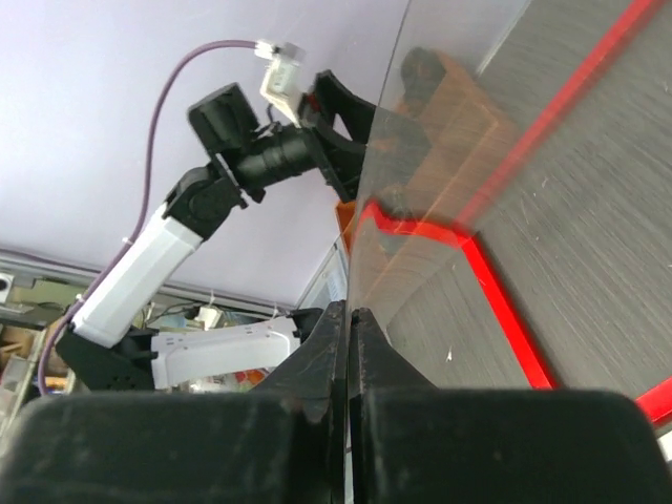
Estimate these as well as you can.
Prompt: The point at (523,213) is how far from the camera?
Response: ~535 millimetres

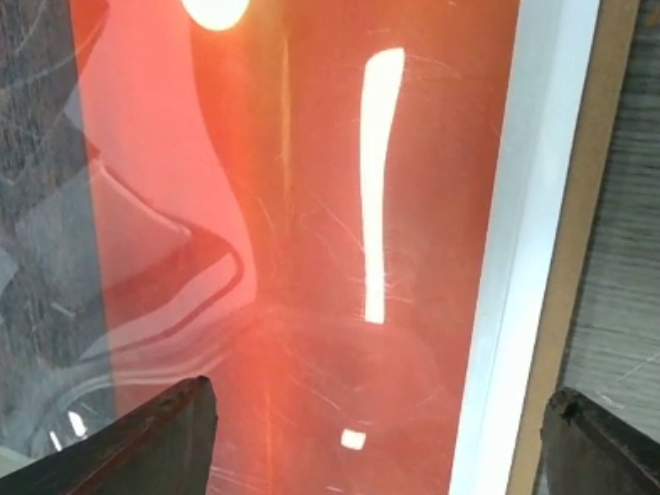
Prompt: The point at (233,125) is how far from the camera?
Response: ~205 millimetres

